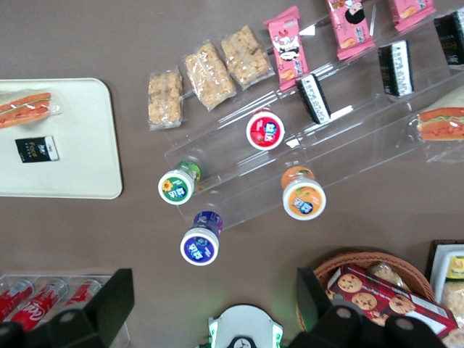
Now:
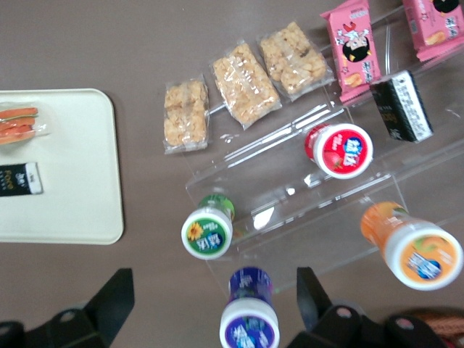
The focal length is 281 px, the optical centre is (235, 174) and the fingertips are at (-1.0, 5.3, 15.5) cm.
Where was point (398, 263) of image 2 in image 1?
[287, 204]
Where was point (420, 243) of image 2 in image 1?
[300, 191]
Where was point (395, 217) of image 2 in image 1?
[292, 176]
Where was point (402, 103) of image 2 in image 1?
[309, 97]
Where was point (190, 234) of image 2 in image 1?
[164, 188]
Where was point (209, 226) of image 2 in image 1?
[176, 182]
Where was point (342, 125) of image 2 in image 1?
[263, 113]
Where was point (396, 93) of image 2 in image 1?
[304, 89]
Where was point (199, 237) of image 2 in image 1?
[170, 189]
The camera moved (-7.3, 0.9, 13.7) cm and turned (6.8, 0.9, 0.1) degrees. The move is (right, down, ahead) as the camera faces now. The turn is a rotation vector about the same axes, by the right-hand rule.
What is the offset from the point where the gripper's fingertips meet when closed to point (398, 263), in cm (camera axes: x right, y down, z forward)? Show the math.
In image 1: (287, 204)
Lens distortion: small
Without the rotation = (287, 204) rotated by (-6.8, -0.9, -0.1) degrees = (284, 238)
Shift in x = 284 − 398 = -114 px
Pixels from centre = 284 − 235 = 49 px
Depth = (focal length × move right − pixels from centre × move ahead) ÷ shift = (281 × (-7.3) − 49 × 13.7) ÷ (-114) = (-2051.3 − 671.3) ÷ (-114) = -2722.6 ÷ (-114) = 23.9 cm
Right of the camera ≈ 14.1 cm
Down from the camera ≈ 7.7 cm
Offset = (right, down, depth) − fingertips = (14.1, 7.7, 23.9) − (-1.0, 5.3, 15.5) = (15.1, 2.4, 8.4) cm
Would the fingertips close on that exact spot? no
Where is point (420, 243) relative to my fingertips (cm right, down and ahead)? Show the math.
In image 1: (300, 191)
Lens distortion: small
Without the rotation = (300, 191) rotated by (-6.8, -0.9, -0.1) degrees = (296, 225)
Shift in x = 296 − 420 = -124 px
Pixels from centre = 296 − 235 = 61 px
Depth = (focal length × move right − pixels from centre × move ahead) ÷ shift = (281 × (-7.3) − 61 × 13.7) ÷ (-124) = (-2051.3 − 835.7) ÷ (-124) = -2887 ÷ (-124) = 23.3 cm
Right of the camera ≈ 15.6 cm
Down from the camera ≈ 5.8 cm
Offset = (right, down, depth) − fingertips = (15.6, 5.8, 23.3) − (-1.0, 5.3, 15.5) = (16.6, 0.5, 7.8) cm
Would the fingertips close on that exact spot? no
